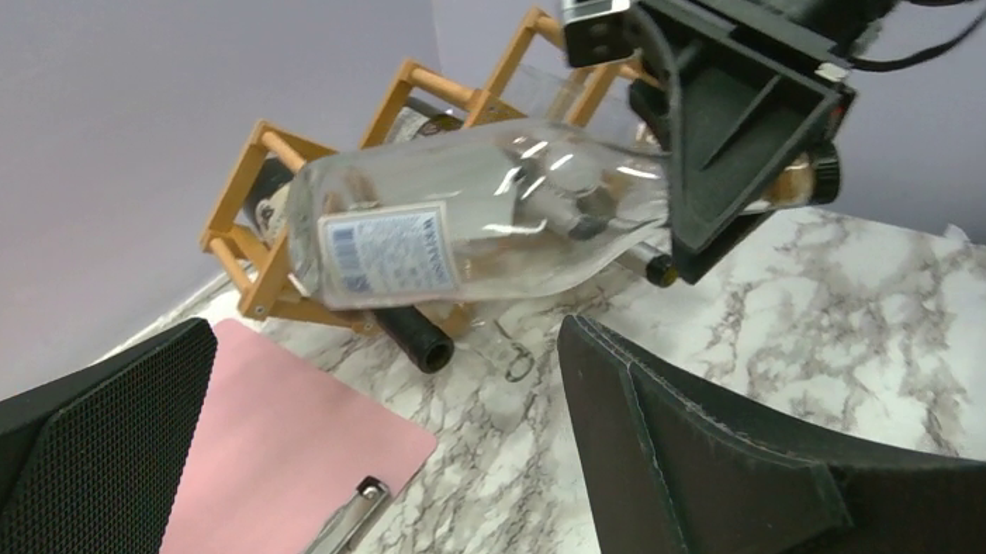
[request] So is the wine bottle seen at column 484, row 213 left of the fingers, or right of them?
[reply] right
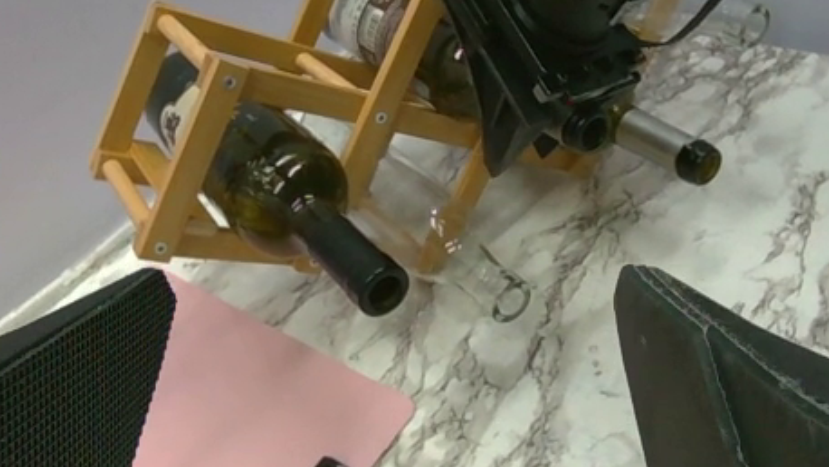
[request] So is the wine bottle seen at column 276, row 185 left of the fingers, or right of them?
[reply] left
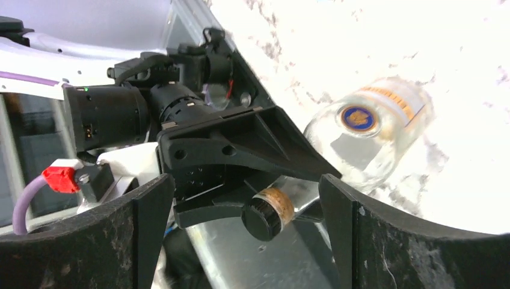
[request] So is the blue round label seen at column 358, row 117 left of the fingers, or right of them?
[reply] right
